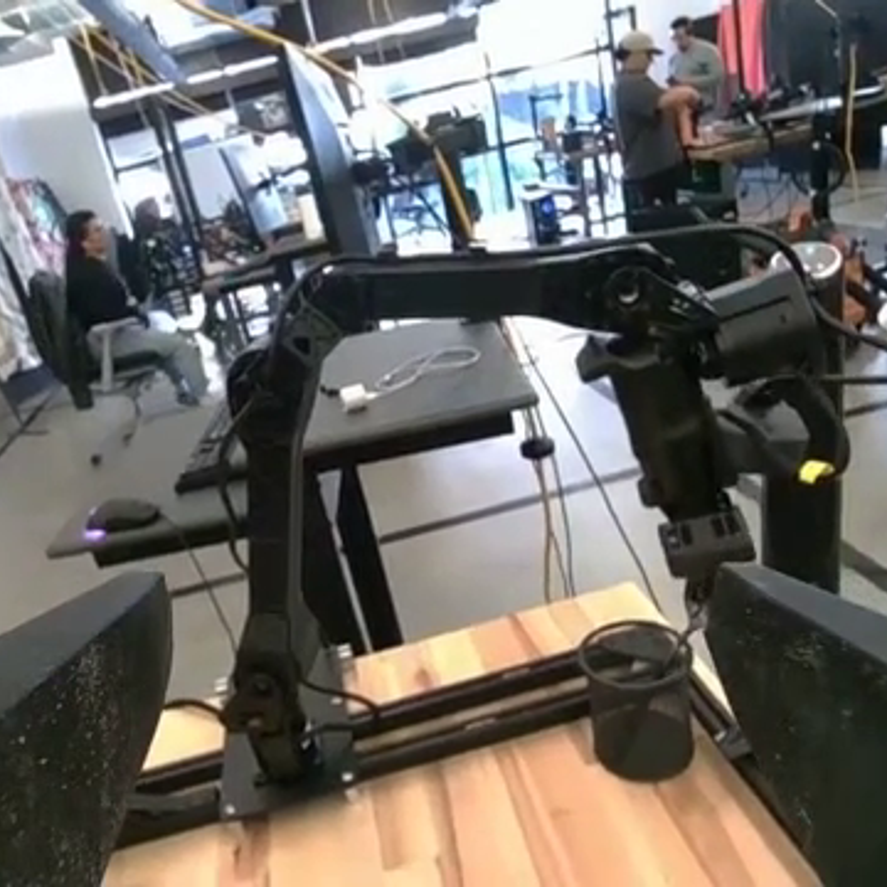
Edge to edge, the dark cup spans 8.0 cm.
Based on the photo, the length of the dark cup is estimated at 13.3 cm.
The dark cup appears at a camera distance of 70.9 cm.
